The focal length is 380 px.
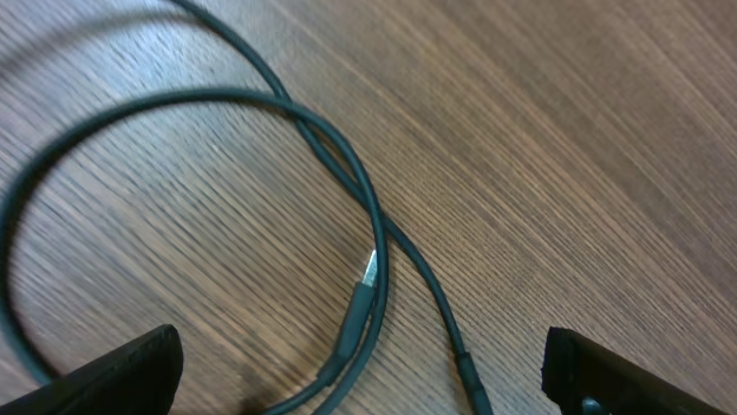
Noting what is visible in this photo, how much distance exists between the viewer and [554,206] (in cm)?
16.1

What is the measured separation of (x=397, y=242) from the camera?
0.147m

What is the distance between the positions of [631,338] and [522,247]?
0.064 metres

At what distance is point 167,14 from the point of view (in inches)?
5.40

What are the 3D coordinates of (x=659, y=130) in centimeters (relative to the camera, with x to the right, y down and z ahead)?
(13.4, -3.5, 17.5)

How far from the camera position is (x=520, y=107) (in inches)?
6.37

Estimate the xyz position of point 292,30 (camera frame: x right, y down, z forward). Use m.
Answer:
(-0.029, -0.068, 0.145)

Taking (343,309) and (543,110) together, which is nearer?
(343,309)

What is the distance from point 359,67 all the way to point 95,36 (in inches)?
3.69

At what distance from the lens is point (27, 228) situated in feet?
0.406

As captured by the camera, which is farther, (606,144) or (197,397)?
(606,144)

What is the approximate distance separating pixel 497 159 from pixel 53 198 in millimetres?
162

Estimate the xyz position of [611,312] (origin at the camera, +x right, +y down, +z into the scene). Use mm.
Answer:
(104, 45, 162)

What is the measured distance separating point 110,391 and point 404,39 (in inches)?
5.74

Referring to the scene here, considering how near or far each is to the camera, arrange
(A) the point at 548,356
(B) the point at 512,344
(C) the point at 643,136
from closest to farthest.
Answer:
(A) the point at 548,356 → (B) the point at 512,344 → (C) the point at 643,136

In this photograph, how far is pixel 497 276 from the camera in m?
0.154

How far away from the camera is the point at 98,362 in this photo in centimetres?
7.1

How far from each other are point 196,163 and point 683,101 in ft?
0.711

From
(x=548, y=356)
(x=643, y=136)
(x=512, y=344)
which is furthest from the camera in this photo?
(x=643, y=136)

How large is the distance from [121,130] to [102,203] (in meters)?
0.026

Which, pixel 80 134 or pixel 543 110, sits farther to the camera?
pixel 543 110

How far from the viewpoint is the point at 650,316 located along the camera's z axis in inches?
6.53

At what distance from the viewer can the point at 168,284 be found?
5.13 inches
